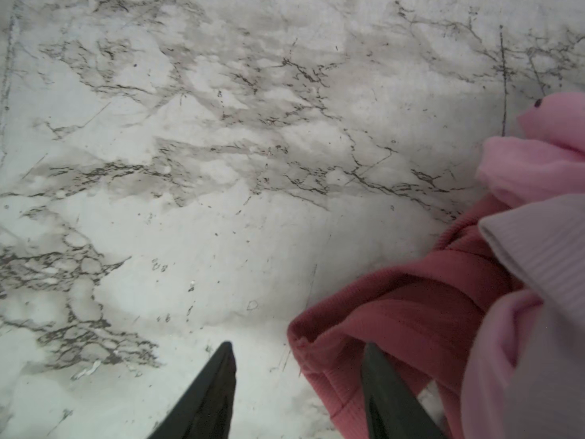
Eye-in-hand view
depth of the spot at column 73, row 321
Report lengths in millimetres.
The camera is 154 mm from the spot at column 73, row 321.
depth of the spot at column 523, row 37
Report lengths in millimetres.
The camera is 171 mm from the spot at column 523, row 37.
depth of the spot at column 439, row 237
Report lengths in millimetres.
The camera is 150 mm from the spot at column 439, row 237.
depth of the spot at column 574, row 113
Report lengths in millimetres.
The camera is 111 mm from the spot at column 574, row 113.
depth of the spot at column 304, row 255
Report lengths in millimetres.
The camera is 153 mm from the spot at column 304, row 255.
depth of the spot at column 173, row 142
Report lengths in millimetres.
The camera is 171 mm from the spot at column 173, row 142.
